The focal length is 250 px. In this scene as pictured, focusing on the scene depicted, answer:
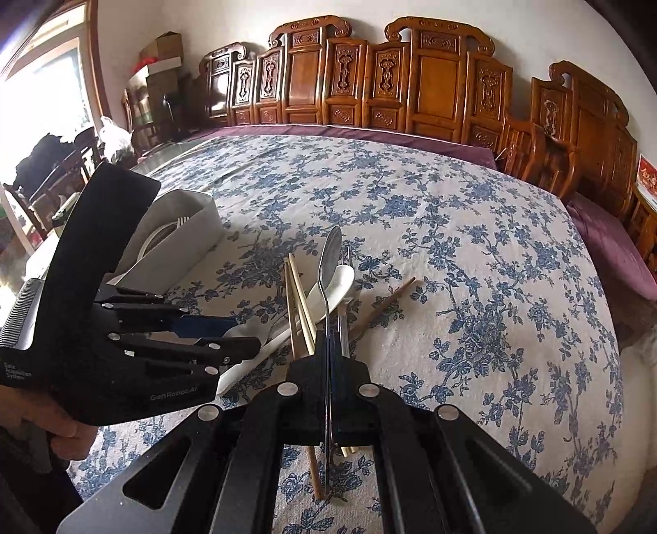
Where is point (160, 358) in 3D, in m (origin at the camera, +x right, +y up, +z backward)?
(-0.085, -0.042, -0.104)

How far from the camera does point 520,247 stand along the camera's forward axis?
26.8cm

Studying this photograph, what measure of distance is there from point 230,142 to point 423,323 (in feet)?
2.367

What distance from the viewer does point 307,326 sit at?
20.1cm

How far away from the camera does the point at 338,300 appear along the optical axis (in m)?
0.206

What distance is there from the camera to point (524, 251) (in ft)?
0.861

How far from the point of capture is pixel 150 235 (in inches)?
11.38

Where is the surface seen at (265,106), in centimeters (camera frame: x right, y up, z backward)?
(-37.2, 103.9, -124.8)

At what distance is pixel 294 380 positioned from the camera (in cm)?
8.8

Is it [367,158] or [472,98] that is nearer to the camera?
[367,158]

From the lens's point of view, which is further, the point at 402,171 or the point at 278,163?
the point at 278,163

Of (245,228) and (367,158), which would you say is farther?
(367,158)

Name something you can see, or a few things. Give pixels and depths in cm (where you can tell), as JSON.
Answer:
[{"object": "blue-flowered cloth", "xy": [472, 255], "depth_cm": 26.1}, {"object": "bright window", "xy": [45, 99]}]

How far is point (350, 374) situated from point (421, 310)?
14.6 cm

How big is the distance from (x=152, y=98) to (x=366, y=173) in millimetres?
1979

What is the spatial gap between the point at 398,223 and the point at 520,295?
17.4 cm

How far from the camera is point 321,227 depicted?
0.307 meters

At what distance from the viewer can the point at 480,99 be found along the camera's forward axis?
753 millimetres
